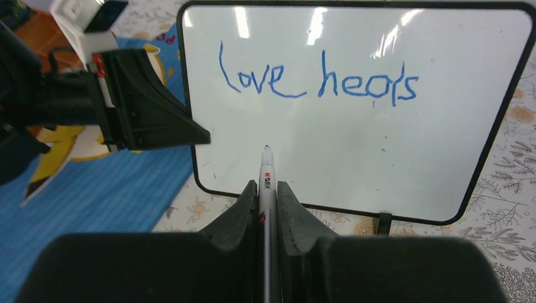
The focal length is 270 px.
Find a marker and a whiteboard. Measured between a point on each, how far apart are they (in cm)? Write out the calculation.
Marker: pixel (267, 290), depth ≈ 8.6 cm
Whiteboard: pixel (369, 88), depth ≈ 24.6 cm
Offset in the image plane ≈ 13.7 cm
Depth offset = 24.6 - 8.6 = 16.0 cm
Straight-line distance = sqrt(offset in the image plane^2 + depth offset^2) = sqrt(13.7^2 + 16.0^2) = 21.1 cm
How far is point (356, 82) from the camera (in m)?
0.247
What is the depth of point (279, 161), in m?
0.298
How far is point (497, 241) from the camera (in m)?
0.308
